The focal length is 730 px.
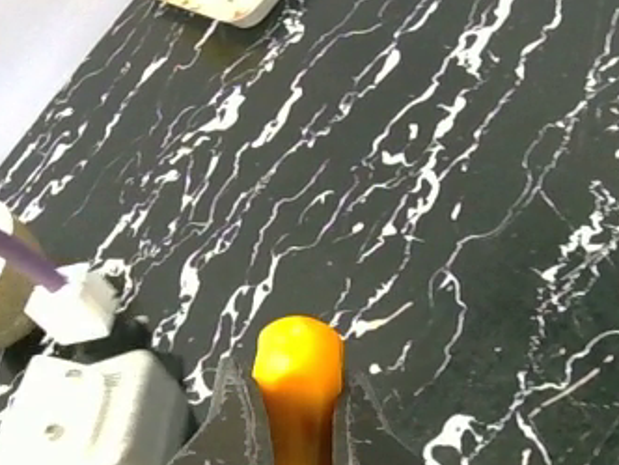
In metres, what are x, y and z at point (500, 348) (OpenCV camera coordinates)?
(0.089, 0.054, 0.337)

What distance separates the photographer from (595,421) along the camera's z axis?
29.8 cm

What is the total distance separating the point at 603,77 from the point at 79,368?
0.31m

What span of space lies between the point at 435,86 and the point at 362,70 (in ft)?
0.20

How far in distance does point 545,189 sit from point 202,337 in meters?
0.21

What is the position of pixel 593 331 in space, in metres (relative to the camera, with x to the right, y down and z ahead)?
(0.126, 0.044, 0.318)

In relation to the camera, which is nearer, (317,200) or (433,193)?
(433,193)

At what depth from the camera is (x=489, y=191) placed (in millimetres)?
387

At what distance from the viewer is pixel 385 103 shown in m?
0.46

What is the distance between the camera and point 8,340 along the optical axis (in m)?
0.52

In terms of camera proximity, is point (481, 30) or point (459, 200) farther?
point (481, 30)

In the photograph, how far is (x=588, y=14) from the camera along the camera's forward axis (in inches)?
16.36

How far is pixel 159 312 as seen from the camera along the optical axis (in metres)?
0.47

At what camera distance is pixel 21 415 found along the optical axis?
7.82 inches

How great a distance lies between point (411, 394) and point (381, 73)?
0.22 meters

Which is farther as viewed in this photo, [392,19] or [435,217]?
[392,19]

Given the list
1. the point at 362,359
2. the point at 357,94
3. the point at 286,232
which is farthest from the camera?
the point at 357,94

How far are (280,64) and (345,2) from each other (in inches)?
2.52

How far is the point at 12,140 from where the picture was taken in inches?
28.64

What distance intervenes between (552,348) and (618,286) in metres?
0.04

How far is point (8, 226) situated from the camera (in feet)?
1.65

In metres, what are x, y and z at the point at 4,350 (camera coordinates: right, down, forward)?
(-0.227, 0.088, 0.540)

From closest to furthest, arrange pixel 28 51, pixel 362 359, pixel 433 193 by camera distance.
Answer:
pixel 362 359, pixel 433 193, pixel 28 51
